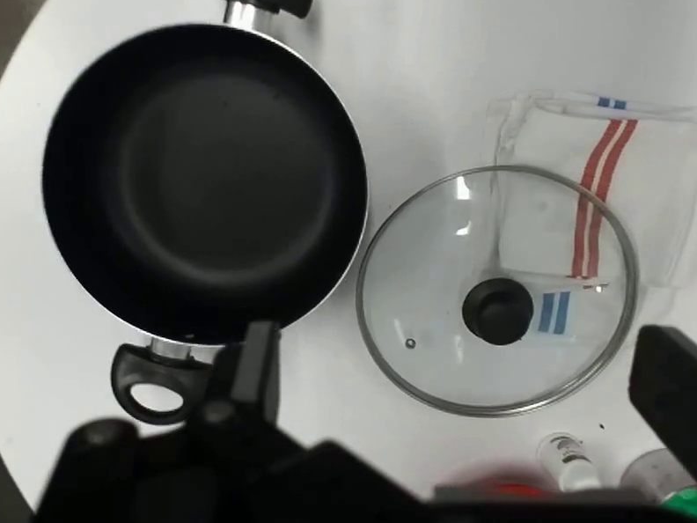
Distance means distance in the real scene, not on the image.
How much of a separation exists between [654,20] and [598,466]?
1.411 ft

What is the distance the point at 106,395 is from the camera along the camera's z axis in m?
0.65

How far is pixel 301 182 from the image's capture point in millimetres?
587

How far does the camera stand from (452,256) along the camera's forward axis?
60.6cm

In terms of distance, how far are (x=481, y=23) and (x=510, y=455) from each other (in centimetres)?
42.1

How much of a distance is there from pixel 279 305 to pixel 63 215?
0.19 m

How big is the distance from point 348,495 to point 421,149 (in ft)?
1.71

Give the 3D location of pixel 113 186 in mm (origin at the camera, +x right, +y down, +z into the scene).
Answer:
(-211, -67, 574)

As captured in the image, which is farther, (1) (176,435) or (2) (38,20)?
(2) (38,20)

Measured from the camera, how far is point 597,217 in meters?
0.56

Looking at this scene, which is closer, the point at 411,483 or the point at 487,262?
the point at 487,262

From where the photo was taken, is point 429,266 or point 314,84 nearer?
point 314,84

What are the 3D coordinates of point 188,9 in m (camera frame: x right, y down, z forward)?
(-0.139, -0.219, 0.562)

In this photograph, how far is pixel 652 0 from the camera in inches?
22.00

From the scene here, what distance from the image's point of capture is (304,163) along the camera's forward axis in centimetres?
58.2

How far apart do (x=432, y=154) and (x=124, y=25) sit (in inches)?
11.60

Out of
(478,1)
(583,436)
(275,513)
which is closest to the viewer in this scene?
(275,513)

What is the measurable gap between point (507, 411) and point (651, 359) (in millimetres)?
514

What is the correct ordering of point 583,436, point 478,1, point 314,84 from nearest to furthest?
1. point 314,84
2. point 478,1
3. point 583,436

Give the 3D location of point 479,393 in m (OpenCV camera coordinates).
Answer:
(0.129, 0.131, 0.642)

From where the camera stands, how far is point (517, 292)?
21.84 inches

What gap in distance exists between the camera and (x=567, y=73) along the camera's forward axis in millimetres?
573

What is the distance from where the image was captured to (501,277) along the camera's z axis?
0.60 metres
